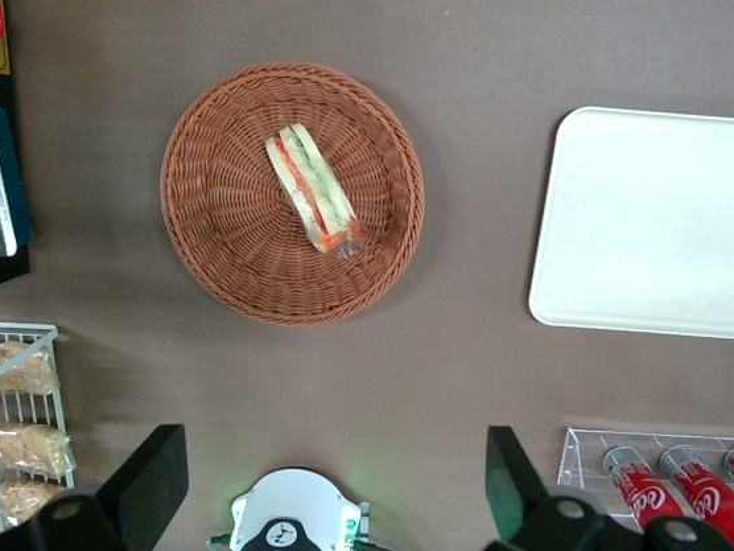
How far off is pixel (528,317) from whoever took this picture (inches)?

~25.7 inches

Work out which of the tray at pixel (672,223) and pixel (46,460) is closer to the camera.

the tray at pixel (672,223)

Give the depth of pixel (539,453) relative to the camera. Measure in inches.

~28.1 inches

